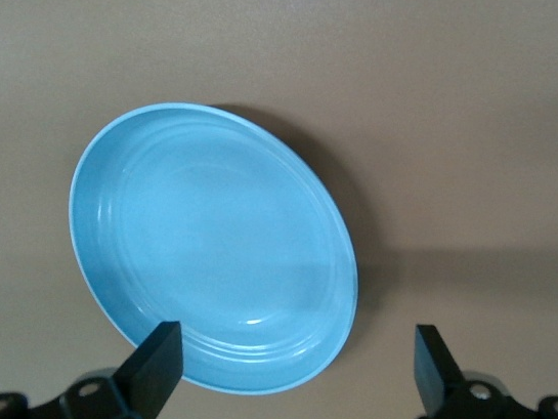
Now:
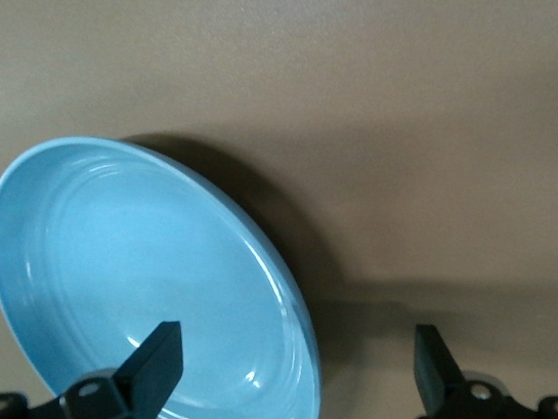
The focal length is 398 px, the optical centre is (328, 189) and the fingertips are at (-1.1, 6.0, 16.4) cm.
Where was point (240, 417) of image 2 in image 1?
[278, 337]
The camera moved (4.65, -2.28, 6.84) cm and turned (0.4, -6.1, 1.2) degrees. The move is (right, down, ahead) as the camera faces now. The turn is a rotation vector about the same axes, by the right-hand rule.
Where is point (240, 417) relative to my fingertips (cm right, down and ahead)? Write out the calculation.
Match in image 1: (278, 337)
Lens distortion: small
Without the rotation = (278, 337) rotated by (-0.4, 6.1, -1.2) degrees = (324, 340)
Parallax in x = 324 - 240 = 84 px
Pixels from centre = 324 - 328 = -4 px
Depth = (focal length * move right - pixels from centre * move ahead) / parallax = (398 * 4.65 - (-4) * 6.84) / 84 = (1850.7 - (-27.36)) / 84 = 1878.06 / 84 = 22.4 cm
Right of the camera ≈ -5.0 cm
Down from the camera ≈ 13.0 cm
From the fingertips = (right, down, depth) - fingertips = (-5.0, 13.0, 22.4) - (-1.1, 6.0, 16.4) = (-3.9, 7.0, 6.0) cm
Would the fingertips close on that exact spot? no
